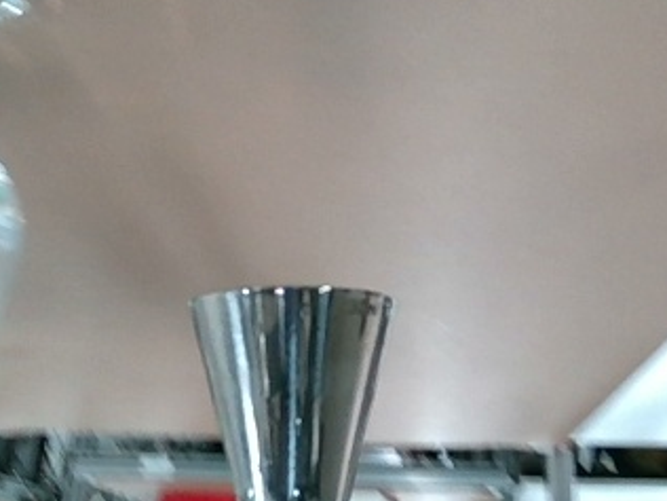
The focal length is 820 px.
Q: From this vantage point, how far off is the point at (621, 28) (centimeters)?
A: ~43.4 centimeters.
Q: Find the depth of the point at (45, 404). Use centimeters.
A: ~139.2 centimeters.
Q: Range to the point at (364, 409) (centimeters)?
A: ~15.8 centimeters.
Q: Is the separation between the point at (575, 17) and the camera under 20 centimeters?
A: Nope.
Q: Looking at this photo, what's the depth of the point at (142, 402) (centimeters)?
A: ~134.7 centimeters.
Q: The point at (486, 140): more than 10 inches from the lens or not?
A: Yep.
